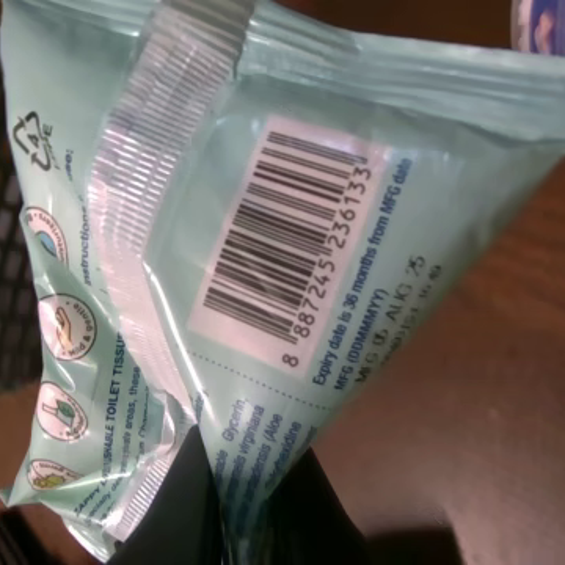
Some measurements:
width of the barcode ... 1.6 centimeters
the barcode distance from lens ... 6.1 centimeters
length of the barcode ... 3.0 centimeters
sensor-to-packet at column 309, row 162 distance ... 6.1 centimeters
